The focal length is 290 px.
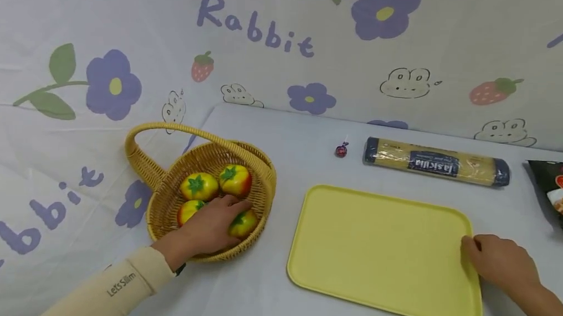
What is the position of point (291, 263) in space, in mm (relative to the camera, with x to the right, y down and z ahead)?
(17, 208, 525)

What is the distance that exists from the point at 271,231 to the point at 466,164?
0.426 m

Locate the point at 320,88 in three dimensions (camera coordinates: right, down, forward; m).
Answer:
(0.092, -0.183, 0.680)

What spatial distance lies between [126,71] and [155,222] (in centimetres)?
30.2

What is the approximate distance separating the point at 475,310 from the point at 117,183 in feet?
2.045

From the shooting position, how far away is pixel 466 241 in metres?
0.524

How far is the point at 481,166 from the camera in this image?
0.602 m

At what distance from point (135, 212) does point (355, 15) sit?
1.905ft

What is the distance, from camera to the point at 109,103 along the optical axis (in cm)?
41.3

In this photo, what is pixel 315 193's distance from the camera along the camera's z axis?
60.3 centimetres

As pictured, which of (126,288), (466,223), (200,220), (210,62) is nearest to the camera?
(126,288)

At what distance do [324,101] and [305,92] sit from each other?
0.052 metres

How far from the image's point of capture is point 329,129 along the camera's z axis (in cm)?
71.4

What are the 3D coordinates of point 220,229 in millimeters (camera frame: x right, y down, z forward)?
(-95, 123, 451)

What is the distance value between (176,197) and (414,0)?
60.0 cm

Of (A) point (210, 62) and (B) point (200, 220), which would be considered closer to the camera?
(B) point (200, 220)

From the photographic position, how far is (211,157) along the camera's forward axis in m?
0.662

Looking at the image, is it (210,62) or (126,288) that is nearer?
(126,288)

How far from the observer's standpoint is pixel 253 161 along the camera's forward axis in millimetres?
401

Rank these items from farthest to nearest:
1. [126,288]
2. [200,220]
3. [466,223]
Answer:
[466,223] → [200,220] → [126,288]

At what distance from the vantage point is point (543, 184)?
57.6 cm

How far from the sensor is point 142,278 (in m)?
0.359

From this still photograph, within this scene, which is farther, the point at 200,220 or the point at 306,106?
the point at 306,106
